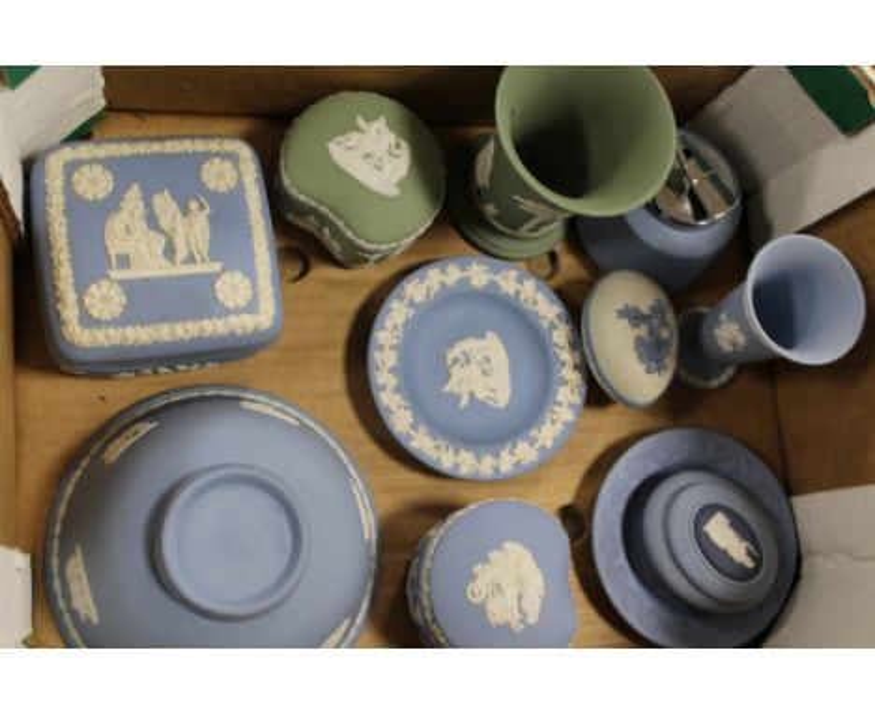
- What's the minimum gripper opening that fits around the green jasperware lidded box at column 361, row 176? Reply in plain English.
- Best guess: 7.7 cm.
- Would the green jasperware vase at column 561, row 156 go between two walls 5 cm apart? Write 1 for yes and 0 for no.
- 0
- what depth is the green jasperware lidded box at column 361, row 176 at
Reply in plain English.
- About 70.5 cm from the camera.
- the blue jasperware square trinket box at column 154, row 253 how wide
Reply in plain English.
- Around 11.3 cm, I'd say.
